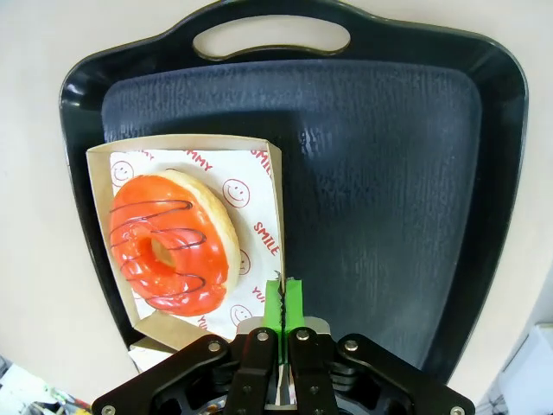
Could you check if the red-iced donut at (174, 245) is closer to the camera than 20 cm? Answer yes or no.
yes
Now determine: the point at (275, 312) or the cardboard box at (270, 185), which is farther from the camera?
The cardboard box at (270, 185), by depth.
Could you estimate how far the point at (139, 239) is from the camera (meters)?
Roughly 0.168 m from the viewpoint.
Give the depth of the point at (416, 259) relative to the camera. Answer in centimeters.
The point at (416, 259) sits about 19.8 cm away.
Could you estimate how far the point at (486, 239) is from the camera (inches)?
The point at (486, 239) sits about 6.7 in away.
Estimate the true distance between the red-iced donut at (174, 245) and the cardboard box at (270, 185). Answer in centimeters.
Just about 5.9 cm.
